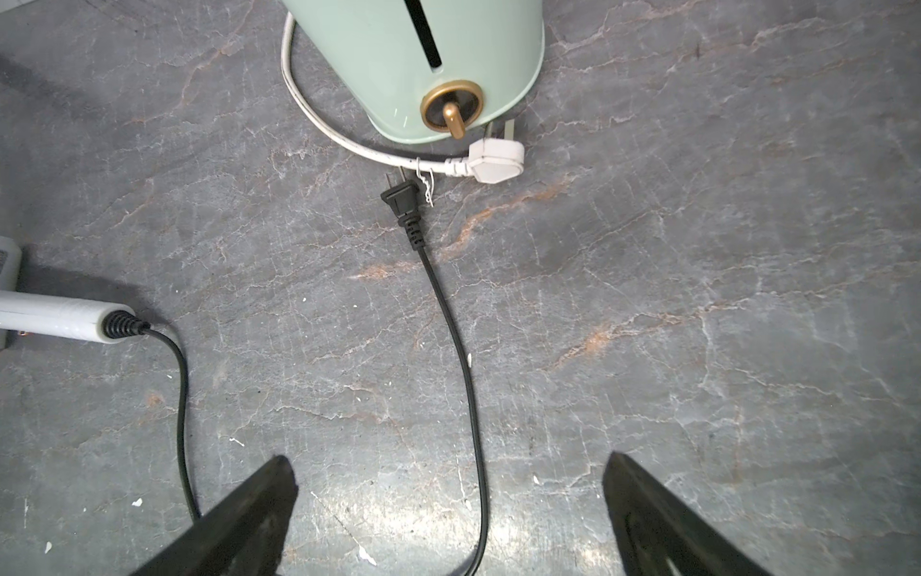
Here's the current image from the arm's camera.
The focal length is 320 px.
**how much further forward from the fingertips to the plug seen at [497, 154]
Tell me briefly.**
6.3 in ahead.

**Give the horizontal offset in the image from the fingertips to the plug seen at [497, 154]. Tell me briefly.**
My estimate is 1.1 in right.

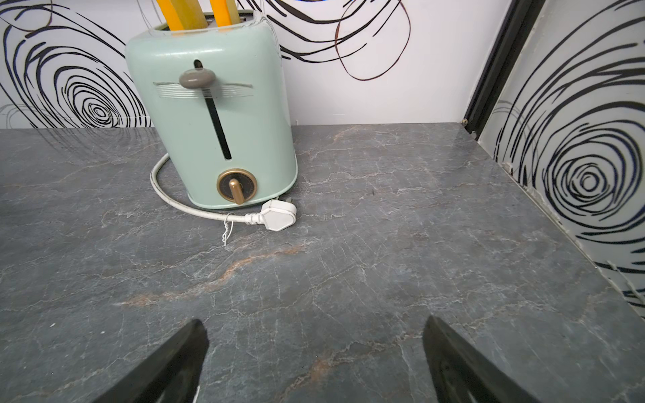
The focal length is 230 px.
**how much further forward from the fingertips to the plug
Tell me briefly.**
5.5 in ahead.

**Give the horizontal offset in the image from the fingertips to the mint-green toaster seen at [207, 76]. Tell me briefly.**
My estimate is 3.0 in left.

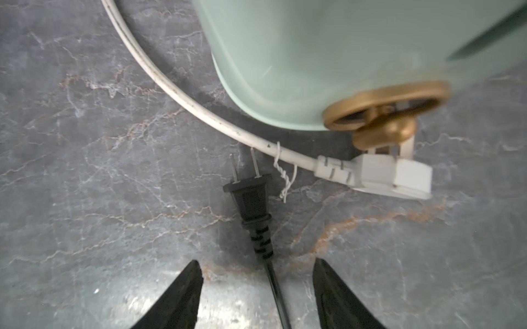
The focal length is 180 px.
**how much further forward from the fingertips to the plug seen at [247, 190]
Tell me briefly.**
0.8 in ahead.

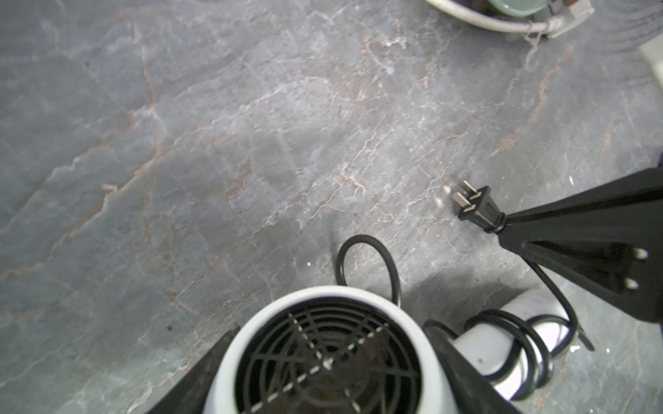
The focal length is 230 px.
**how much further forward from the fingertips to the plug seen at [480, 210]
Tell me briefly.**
3.4 in ahead.

